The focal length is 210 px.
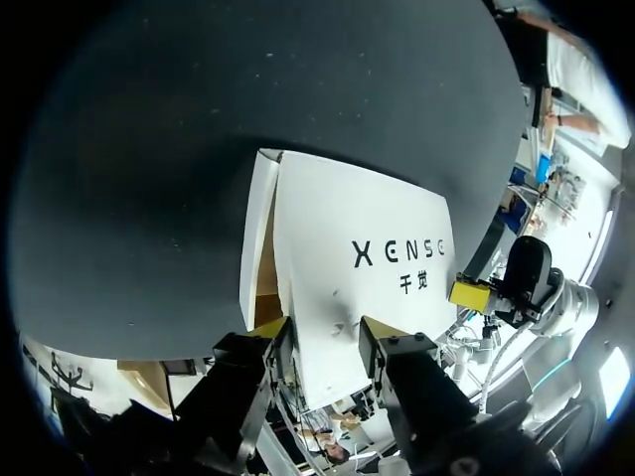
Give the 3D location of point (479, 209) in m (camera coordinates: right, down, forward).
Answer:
(0.374, -0.071, 0.376)

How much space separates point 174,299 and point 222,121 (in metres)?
0.153

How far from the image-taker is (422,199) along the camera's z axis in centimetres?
19.3

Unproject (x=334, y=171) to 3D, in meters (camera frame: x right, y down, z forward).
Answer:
(0.011, -0.044, 0.133)

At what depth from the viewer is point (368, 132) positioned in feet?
0.528

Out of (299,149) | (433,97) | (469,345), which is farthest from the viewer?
(469,345)

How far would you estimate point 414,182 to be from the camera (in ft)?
0.726

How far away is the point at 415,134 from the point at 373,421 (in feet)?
12.770

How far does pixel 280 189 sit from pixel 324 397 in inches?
5.24

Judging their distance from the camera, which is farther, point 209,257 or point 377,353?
point 209,257

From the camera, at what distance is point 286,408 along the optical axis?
0.870 metres

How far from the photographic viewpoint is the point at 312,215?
121mm

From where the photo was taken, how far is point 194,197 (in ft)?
0.409

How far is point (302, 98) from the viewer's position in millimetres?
123

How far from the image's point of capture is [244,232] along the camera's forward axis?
0.514 ft

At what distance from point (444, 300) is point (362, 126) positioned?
0.206m

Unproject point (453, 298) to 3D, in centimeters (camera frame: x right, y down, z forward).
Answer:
(16.7, 7.4, 21.0)

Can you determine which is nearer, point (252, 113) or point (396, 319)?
point (252, 113)

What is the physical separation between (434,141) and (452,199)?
0.127 metres

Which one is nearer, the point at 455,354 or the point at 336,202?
the point at 336,202

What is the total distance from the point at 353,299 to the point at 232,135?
5.23 inches

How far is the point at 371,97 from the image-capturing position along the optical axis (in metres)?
0.143

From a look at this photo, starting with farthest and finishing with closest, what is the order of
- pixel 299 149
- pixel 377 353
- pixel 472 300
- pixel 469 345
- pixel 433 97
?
1. pixel 469 345
2. pixel 472 300
3. pixel 433 97
4. pixel 299 149
5. pixel 377 353
